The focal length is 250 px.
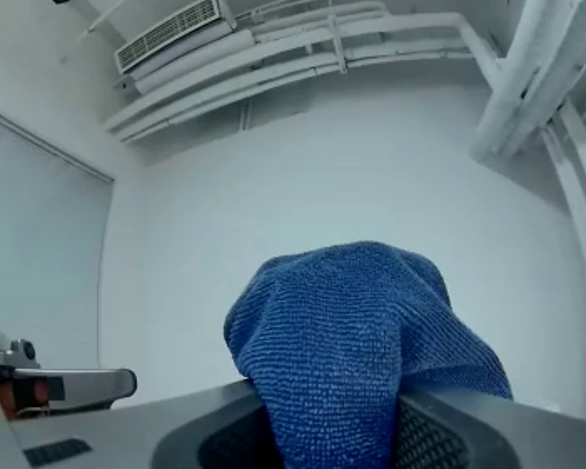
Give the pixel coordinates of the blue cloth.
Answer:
(343, 438)

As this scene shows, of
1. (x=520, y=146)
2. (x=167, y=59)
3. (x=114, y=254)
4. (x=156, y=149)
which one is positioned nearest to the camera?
(x=520, y=146)

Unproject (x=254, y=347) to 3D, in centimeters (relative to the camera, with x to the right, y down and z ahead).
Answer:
(-1.4, 3.9, 8.3)

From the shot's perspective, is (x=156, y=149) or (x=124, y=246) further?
(x=156, y=149)

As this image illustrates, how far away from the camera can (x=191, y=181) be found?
2005mm

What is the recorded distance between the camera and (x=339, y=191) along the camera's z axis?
1528mm

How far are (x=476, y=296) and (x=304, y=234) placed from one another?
104.4cm

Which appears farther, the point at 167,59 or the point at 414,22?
the point at 167,59

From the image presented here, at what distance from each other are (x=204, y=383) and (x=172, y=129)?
222.9cm

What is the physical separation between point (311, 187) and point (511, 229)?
124.2 cm

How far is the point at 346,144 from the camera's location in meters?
1.604

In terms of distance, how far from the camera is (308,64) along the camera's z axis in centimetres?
150.6

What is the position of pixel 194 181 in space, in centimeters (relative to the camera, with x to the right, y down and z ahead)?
(-79.4, -42.6, 199.2)

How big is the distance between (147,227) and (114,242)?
11.69 inches

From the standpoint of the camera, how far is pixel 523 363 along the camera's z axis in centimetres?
89.2

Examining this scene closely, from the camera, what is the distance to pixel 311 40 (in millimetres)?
1351

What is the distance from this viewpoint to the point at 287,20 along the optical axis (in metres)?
1.413

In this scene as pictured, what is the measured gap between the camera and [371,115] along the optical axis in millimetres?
1605
